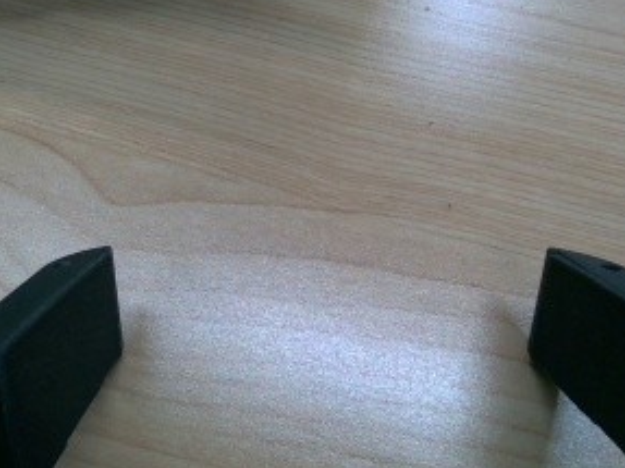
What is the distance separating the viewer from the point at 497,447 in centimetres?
9.2

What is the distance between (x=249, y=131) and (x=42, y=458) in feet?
0.295

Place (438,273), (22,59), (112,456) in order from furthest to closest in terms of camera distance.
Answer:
1. (22,59)
2. (438,273)
3. (112,456)

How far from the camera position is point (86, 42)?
0.461 feet

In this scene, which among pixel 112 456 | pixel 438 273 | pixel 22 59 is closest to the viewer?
pixel 112 456

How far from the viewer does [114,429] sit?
0.089 meters

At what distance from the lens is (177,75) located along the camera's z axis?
13.6 cm

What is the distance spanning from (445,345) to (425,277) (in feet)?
0.052

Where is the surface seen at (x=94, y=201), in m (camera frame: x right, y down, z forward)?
(-0.054, -0.008, 0.114)

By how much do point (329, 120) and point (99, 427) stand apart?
0.304ft

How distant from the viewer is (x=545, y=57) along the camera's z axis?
14.6cm

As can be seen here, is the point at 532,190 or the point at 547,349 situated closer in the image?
the point at 547,349

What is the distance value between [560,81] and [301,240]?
0.092 meters

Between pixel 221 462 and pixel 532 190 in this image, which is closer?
pixel 221 462

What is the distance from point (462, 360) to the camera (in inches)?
3.95

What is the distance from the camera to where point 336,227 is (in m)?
0.114

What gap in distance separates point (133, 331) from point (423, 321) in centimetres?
6.3

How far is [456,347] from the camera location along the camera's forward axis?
102 mm

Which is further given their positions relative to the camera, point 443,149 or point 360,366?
point 443,149

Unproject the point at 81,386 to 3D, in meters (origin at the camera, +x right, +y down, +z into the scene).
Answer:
(-0.036, 0.024, 0.071)

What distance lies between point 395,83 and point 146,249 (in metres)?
0.083

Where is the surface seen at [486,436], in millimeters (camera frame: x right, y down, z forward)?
(34, 39, 93)

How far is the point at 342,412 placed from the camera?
9.3 cm
